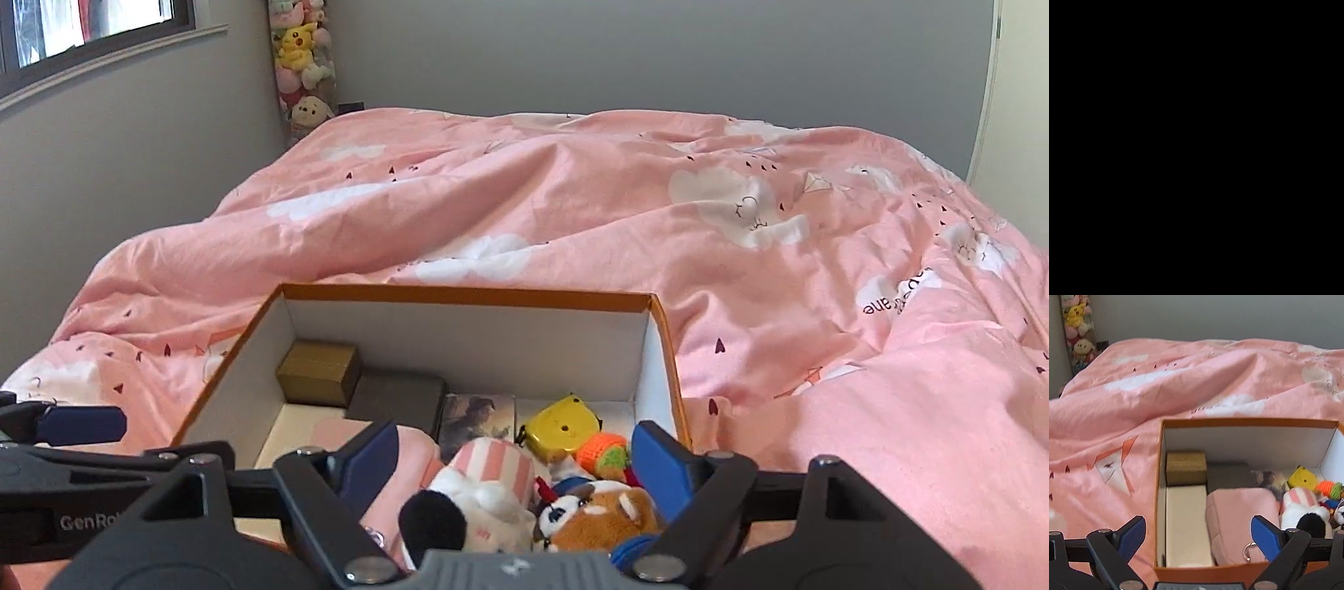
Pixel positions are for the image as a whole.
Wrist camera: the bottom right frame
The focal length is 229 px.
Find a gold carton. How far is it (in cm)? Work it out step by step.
Position in the image: (1185, 467)
Edge pixels: (1186, 451), (1186, 485)
Size in pixels = 485 − 451 = 34 px
Real size ≈ 5.3 cm
Distance from the camera = focal length × real size ÷ size in pixels = 229 × 5.3 ÷ 34 = 35.7 cm
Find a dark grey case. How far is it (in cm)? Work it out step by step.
Position in the image: (1229, 473)
Edge pixels: (1207, 478), (1252, 472)
Size in pixels = √((1252 − 1207)² + (478 − 472)²) = 45 px
Real size ≈ 7.5 cm
Distance from the camera = focal length × real size ÷ size in pixels = 229 × 7.5 ÷ 45 = 38.2 cm
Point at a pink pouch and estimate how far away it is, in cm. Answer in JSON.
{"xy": [1238, 521], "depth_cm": 26.4}
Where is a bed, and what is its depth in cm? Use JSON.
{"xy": [1075, 431], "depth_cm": 42.9}
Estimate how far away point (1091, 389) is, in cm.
49.9
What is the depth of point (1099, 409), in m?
0.437
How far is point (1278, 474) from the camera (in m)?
0.373
